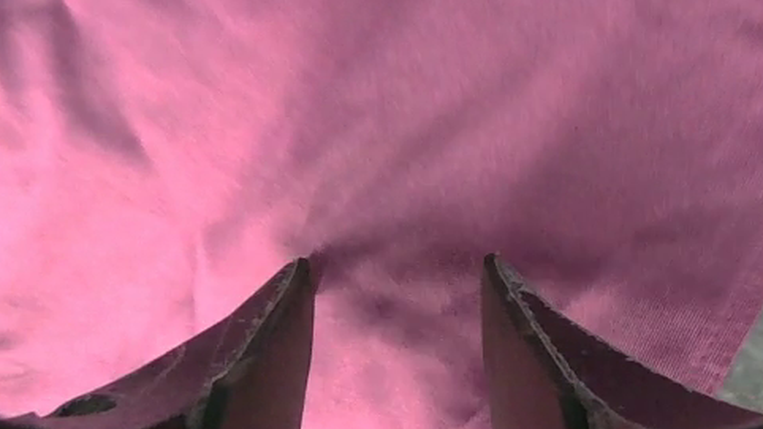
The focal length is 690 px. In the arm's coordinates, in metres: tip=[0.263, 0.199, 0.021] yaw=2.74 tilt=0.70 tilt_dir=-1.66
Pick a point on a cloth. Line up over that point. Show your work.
Cloth: at (152, 53)
Where the gripper would land: (410, 258)
Offset right in the picture: about -0.064 m
Offset up in the picture: about 0.047 m
Picture right, in the arm's axes = (cos(yaw), sin(yaw)) = (cos(2.74), sin(2.74)) = (-0.920, 0.391)
Picture up, in the arm's axes = (-sin(yaw), cos(yaw)) = (-0.391, -0.920)
Move = offset right * picture right + offset up * picture up = -0.064 * (-0.920, 0.391) + 0.047 * (-0.391, -0.920) = (0.041, -0.068) m
Goal = tip + move = (0.263, 0.199) + (0.041, -0.068) = (0.304, 0.131) m
Length of the move = sqrt(0.041^2 + (-0.068)^2) = 0.079 m
Lined up before the move (within 0.02 m)? 0.079 >= 0.02, so no
